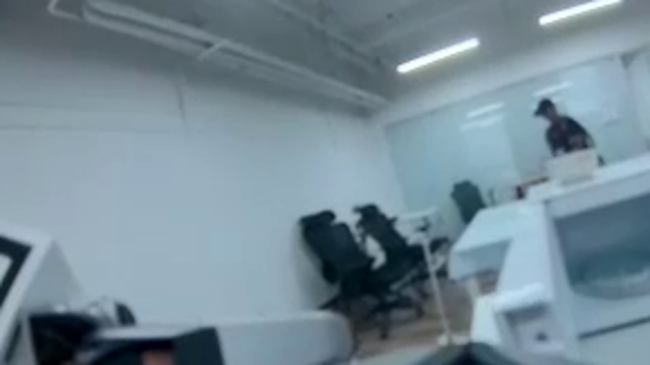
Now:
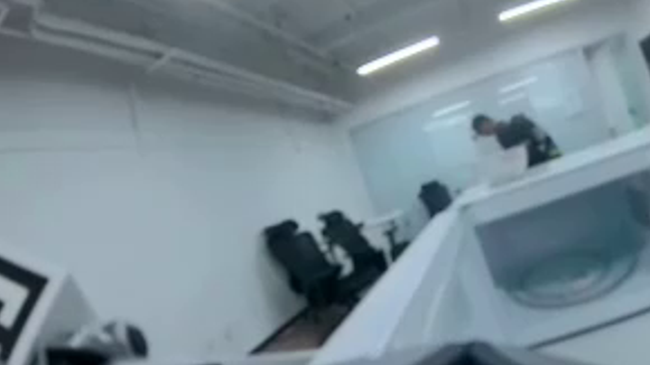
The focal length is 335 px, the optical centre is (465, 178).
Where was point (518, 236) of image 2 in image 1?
[578, 233]
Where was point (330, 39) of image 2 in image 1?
[372, 36]
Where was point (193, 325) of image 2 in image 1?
[225, 309]
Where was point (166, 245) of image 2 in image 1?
[207, 227]
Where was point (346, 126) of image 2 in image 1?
[382, 122]
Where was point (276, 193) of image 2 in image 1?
[312, 184]
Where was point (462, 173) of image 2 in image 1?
[495, 174]
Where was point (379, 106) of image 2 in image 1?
[416, 104]
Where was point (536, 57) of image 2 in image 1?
[574, 62]
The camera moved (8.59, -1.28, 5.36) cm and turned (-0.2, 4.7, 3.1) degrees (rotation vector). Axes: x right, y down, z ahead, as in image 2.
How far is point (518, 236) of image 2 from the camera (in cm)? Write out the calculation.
Match in image 1: (578, 233)
Lens distortion: small
With the camera's turn undone = (578, 233) rotated by (0.2, -4.7, -3.1) degrees = (551, 225)
Disparity in x = 551 - 518 = 33 px
Pixels from centre = 551 - 465 = 86 px
Depth = (focal length * move right - pixels from centre * move ahead) / disparity = (335 * 8.59 - 86 * 5.36) / 33 = (2877.65 - 460.96) / 33 = 2416.69 / 33 = 73.2 cm
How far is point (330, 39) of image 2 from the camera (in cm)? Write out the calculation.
Match in image 1: (372, 36)
Lens distortion: too large to triangulate
Depth by eye ~ 480.4 cm
